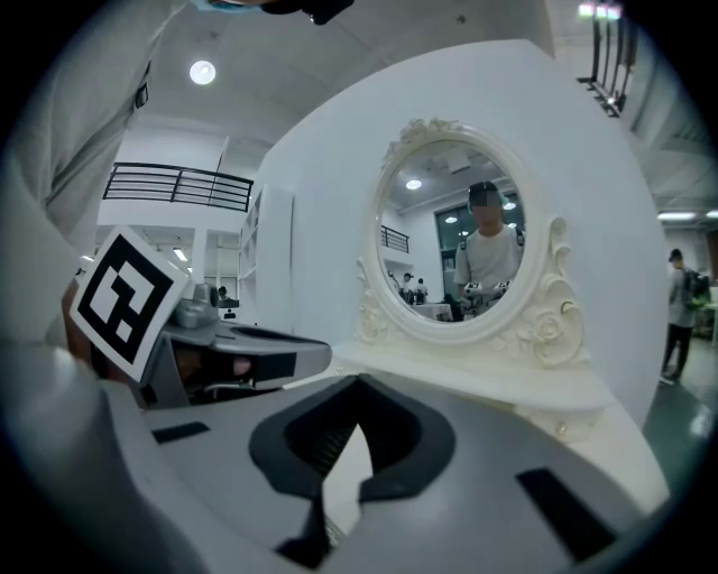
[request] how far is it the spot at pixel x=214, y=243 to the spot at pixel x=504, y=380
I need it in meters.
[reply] 4.937m
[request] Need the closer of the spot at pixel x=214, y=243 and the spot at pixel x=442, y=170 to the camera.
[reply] the spot at pixel x=442, y=170
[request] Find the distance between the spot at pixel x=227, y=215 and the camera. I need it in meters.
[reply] 2.627m
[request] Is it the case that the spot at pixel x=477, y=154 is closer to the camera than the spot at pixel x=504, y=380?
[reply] no
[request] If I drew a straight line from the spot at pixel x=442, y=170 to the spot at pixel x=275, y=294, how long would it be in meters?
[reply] 1.143m
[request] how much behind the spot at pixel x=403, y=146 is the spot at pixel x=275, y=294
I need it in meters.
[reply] 0.625m
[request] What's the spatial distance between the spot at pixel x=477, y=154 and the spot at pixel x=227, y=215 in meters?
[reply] 3.842m
